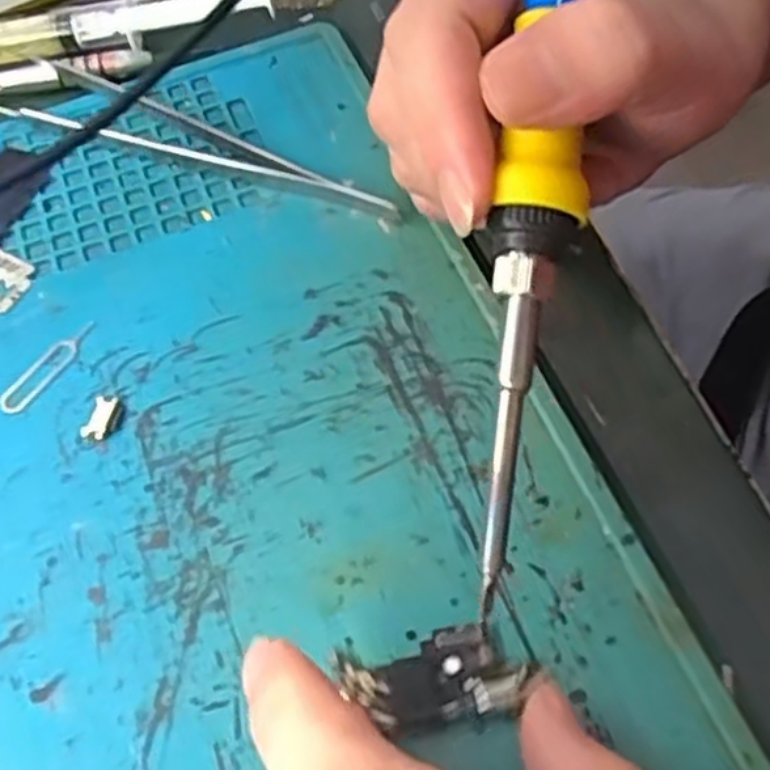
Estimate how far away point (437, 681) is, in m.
0.193
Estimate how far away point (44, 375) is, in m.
0.249
